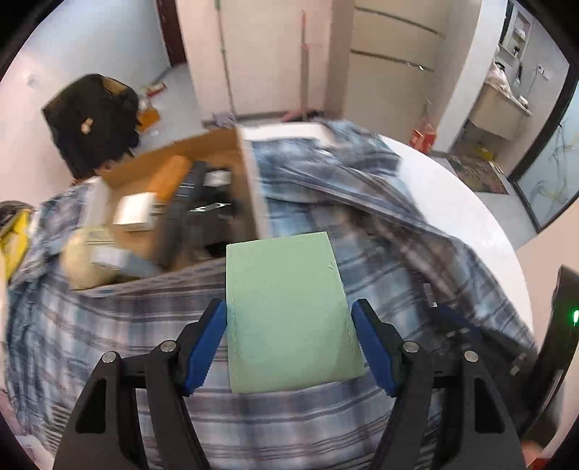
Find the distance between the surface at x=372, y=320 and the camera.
around 9.4 centimetres
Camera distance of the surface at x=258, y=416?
around 15.4 centimetres
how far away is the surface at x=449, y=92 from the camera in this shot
around 90.4 centimetres
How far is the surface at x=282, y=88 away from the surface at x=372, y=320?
around 164.9 centimetres
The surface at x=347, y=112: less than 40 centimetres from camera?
no
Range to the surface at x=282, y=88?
around 128.7 centimetres
